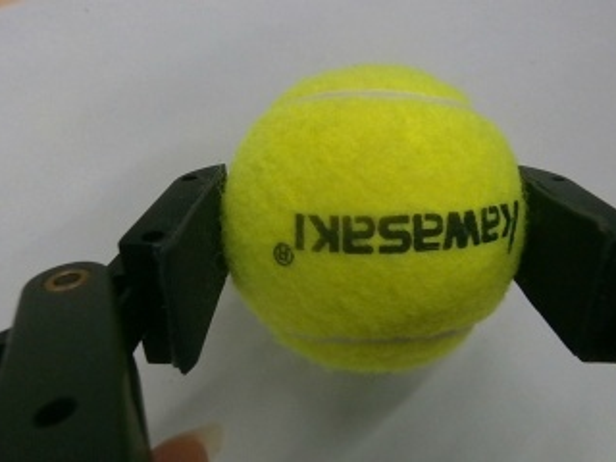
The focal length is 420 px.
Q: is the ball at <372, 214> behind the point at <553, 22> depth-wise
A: no
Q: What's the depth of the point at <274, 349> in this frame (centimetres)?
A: 12.6 cm
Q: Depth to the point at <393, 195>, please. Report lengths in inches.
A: 2.4 in
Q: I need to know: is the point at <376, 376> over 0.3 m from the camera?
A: no
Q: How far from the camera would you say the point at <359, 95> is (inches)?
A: 2.7 in
